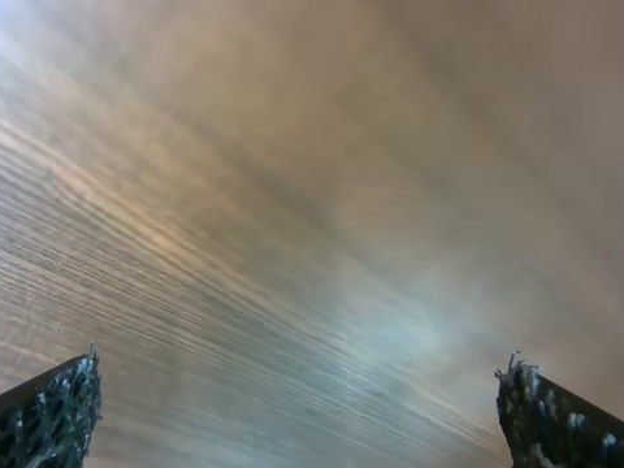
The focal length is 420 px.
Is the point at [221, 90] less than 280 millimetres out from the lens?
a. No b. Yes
b. Yes
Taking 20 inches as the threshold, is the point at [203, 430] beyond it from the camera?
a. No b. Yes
a. No
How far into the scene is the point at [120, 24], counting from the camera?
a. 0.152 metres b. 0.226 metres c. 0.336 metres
a. 0.152 metres
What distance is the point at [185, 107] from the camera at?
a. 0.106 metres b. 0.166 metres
b. 0.166 metres
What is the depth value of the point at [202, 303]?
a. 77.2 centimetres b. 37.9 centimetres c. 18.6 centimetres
c. 18.6 centimetres
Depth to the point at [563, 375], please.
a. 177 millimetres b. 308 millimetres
b. 308 millimetres
